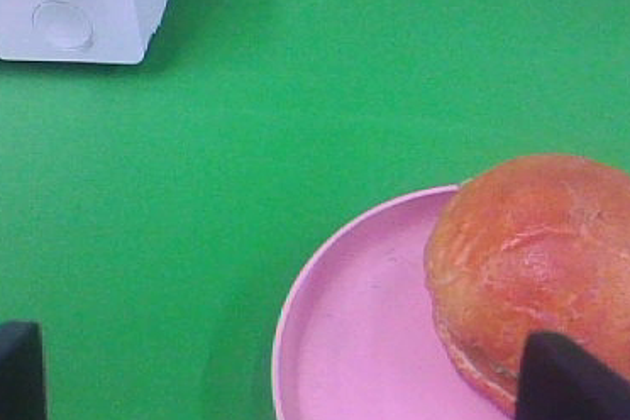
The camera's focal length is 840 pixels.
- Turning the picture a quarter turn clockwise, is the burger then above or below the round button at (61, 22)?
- below
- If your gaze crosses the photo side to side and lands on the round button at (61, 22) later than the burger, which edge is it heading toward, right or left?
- left
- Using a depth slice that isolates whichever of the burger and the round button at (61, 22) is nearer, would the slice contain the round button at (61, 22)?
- no
